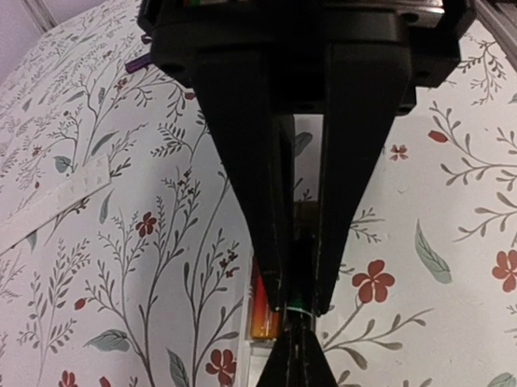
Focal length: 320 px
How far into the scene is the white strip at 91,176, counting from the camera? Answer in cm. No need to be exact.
19 centimeters.
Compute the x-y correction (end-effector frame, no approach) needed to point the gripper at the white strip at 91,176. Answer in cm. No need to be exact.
Left 14 centimeters and up 1 centimeter.
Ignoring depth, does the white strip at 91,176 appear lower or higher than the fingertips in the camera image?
In the camera image, the white strip at 91,176 appears higher than the fingertips.
